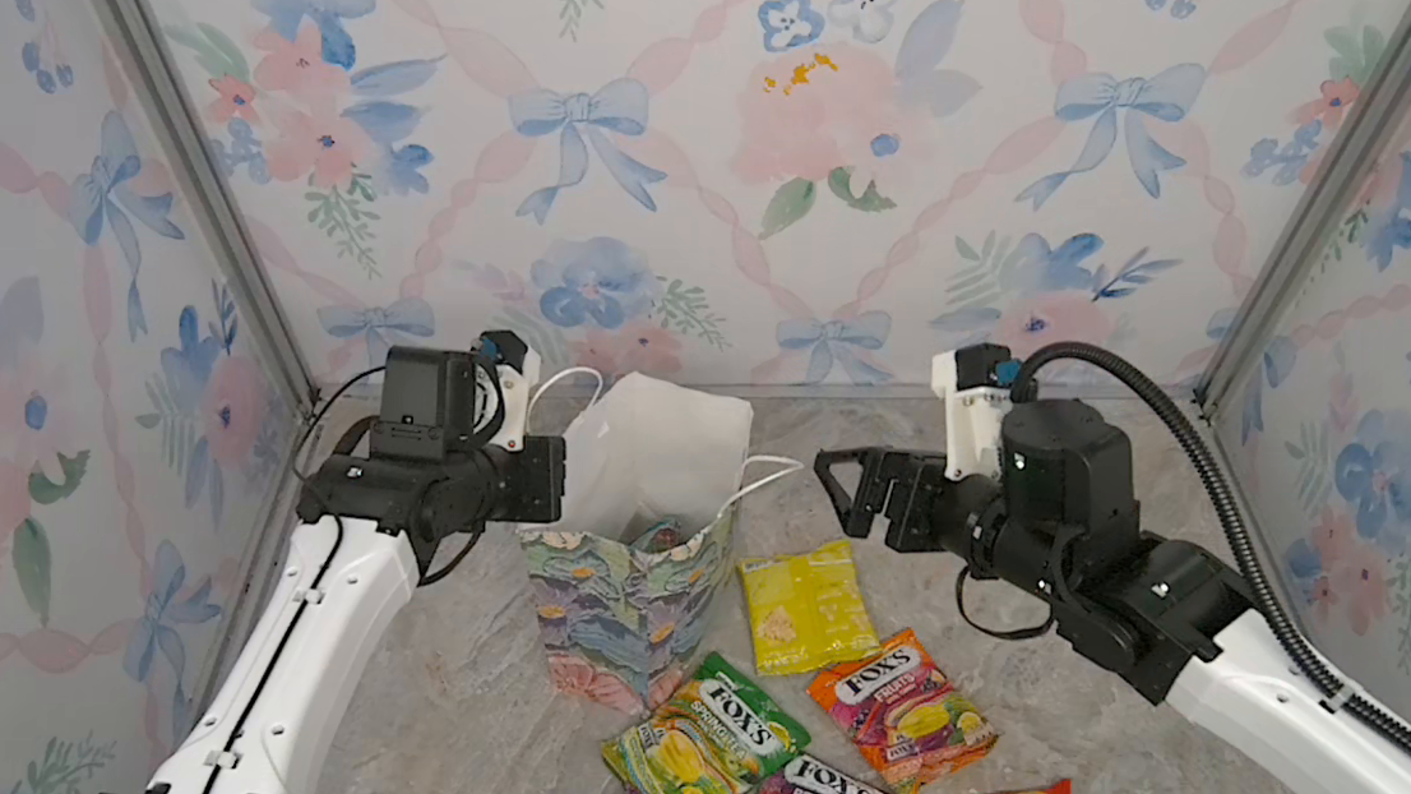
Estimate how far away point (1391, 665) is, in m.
0.943
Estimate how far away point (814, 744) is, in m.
0.928
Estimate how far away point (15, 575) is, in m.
0.737
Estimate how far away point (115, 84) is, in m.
0.894
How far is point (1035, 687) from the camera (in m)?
0.973
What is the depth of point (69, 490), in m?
0.809
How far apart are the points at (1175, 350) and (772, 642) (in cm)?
67.7
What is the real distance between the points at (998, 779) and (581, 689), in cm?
41.4
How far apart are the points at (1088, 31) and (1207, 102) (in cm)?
15.3
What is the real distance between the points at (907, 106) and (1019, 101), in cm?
11.4
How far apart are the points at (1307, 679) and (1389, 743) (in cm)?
4.3
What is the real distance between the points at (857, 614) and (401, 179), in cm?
67.9
